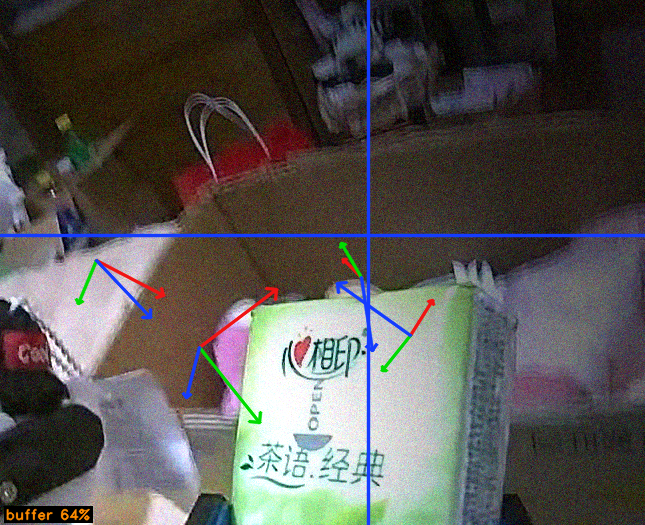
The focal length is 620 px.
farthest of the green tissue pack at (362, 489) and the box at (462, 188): box
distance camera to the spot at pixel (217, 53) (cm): 143.1
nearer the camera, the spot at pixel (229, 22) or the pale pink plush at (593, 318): pale pink plush at (593, 318)
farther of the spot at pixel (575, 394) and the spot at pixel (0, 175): spot at pixel (0, 175)
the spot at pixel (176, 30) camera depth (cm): 141.0
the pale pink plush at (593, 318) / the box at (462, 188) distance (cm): 10.2
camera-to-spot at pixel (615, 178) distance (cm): 24.7
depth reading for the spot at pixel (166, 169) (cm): 163.3
